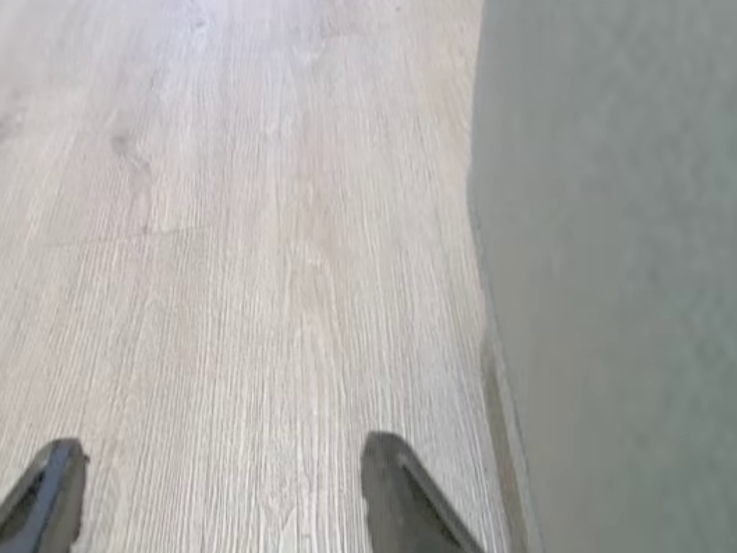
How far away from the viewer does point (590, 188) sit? I'd estimate 216 millimeters.
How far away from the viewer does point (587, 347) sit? I'd estimate 220 millimeters.
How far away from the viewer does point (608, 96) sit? I'd estimate 208 millimeters.
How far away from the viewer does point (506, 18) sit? I'd estimate 307 millimeters.
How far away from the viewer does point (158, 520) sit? I'd estimate 428 millimeters.
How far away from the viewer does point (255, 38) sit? I'd estimate 855 millimeters.
